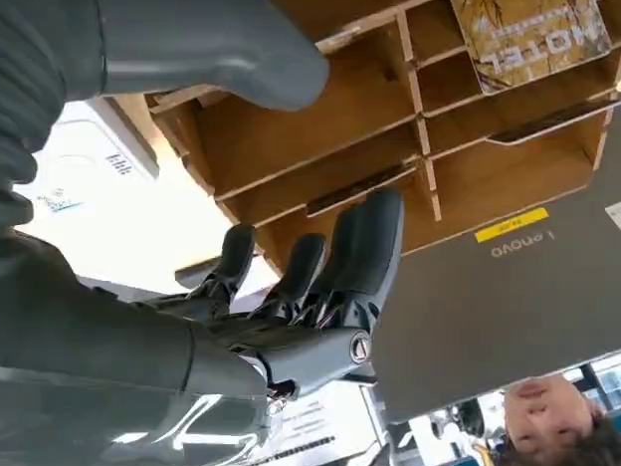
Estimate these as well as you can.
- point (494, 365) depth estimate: 14.8 inches
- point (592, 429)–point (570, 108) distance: 27.3 inches
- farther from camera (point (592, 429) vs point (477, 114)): point (592, 429)
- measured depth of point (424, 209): 10.3 inches
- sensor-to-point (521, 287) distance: 15.8 inches
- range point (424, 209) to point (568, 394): 25.9 inches
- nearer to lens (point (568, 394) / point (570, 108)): point (570, 108)
